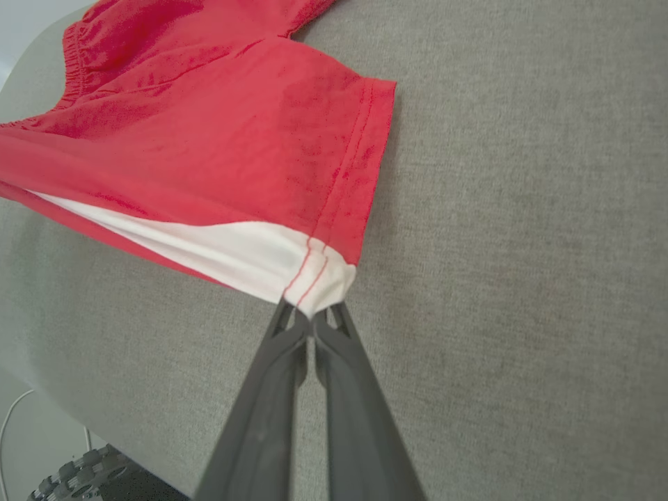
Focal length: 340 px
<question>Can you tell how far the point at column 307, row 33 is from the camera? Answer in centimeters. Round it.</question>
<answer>approx. 24 cm</answer>
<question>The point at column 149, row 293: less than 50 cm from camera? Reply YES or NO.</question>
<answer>YES</answer>
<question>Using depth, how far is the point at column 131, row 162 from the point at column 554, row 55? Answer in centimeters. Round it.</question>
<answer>approx. 24 cm</answer>
